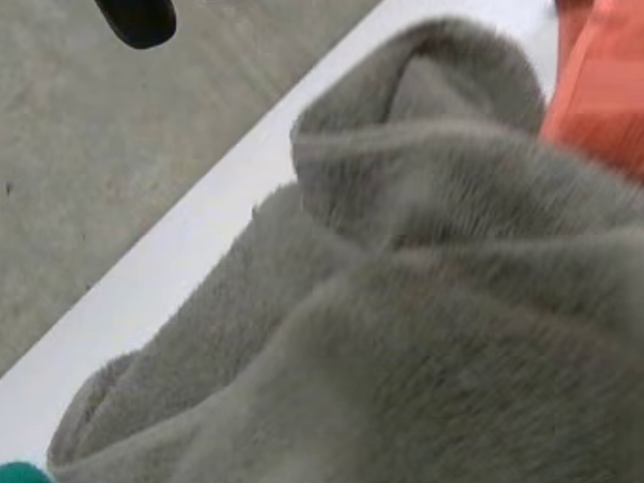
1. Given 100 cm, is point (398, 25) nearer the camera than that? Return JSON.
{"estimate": true}
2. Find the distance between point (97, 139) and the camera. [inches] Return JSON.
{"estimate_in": 24.6}
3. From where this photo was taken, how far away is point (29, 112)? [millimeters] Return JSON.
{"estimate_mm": 599}
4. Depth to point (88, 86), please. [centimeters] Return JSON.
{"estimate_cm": 61.3}
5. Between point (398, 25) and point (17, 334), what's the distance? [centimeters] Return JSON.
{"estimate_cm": 39.8}
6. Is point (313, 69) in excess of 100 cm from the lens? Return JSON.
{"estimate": false}
